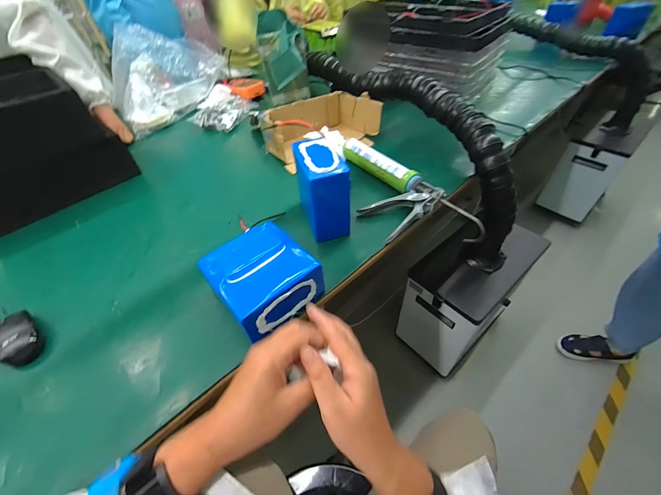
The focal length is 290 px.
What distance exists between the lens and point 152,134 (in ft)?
3.28

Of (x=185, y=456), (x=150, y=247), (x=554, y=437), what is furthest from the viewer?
(x=554, y=437)

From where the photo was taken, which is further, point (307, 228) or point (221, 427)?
point (307, 228)

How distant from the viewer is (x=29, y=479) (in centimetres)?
36.1

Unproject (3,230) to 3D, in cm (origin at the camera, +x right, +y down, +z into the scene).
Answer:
(-74.8, -3.9, 67.0)

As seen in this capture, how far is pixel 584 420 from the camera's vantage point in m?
1.00

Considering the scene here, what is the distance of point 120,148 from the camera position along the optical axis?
0.77 meters

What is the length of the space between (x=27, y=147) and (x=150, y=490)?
0.80m

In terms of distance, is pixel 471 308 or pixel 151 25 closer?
pixel 471 308

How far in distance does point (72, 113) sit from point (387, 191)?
74.6 cm

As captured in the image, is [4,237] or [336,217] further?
[4,237]

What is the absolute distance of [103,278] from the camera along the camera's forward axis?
56.3cm

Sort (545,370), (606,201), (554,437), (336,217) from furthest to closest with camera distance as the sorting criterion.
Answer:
(606,201) → (545,370) → (554,437) → (336,217)

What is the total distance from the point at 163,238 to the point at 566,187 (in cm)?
185.8

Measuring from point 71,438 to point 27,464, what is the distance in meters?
0.04

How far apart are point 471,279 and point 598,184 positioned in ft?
3.59

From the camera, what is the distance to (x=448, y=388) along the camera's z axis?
41.77 inches

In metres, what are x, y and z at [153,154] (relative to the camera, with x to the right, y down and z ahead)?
(-0.556, -0.291, 0.917)

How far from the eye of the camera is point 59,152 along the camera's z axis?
0.68 meters

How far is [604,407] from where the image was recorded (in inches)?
40.89

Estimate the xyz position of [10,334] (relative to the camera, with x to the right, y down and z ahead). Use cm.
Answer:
(-49.2, 13.3, 44.9)

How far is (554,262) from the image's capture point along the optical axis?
5.040 feet

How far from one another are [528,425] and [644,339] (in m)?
0.55
